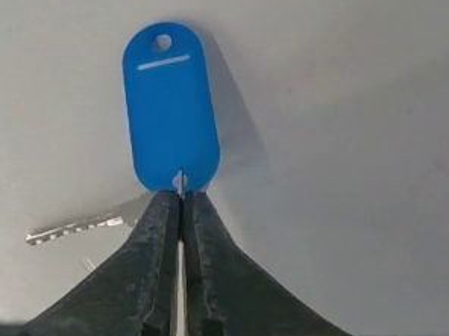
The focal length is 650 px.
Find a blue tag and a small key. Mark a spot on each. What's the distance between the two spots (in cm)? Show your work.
Blue tag: at (166, 74), depth ≈ 17.0 cm
Small key: at (108, 220), depth ≈ 18.0 cm
Difference across the image ≈ 4.3 cm
Depth difference = 18.0 - 17.0 = 1.0 cm
Distance = √(difference across the image² + depth difference²) = √(4.3² + 1.0²) = 4.4 cm
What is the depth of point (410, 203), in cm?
17.9
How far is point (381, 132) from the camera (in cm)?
17.9
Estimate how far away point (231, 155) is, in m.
0.18
